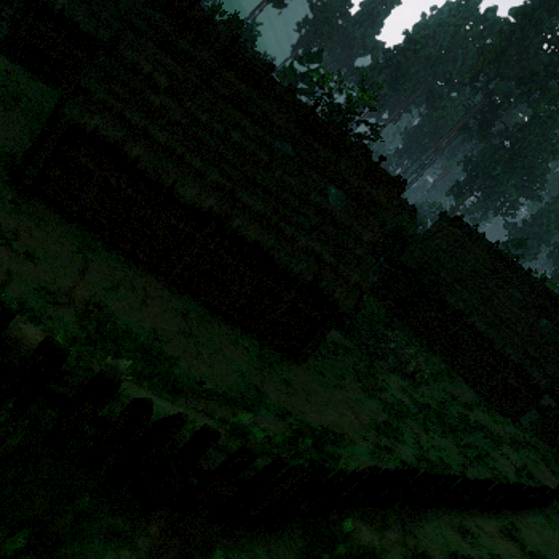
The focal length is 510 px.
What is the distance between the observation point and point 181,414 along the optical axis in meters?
5.61

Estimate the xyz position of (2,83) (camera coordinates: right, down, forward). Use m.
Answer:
(-11.59, -8.16, 20.50)

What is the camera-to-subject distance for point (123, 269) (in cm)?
1666

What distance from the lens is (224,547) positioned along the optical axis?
20.4 ft

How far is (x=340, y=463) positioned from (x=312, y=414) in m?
4.96

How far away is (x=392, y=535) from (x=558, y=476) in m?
18.5

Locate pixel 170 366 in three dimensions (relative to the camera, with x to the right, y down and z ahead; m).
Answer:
(-3.00, 2.32, 13.77)

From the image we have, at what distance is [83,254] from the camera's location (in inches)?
616

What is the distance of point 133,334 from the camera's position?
1398cm

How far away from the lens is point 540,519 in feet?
61.6

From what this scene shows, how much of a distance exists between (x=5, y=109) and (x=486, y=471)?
23.9m

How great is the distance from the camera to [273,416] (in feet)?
50.0

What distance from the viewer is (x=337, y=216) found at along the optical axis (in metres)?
19.7

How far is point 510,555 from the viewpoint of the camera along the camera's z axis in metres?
14.7

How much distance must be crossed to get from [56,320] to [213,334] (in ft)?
19.6

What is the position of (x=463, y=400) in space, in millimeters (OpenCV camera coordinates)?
(10460, 6845, 30041)
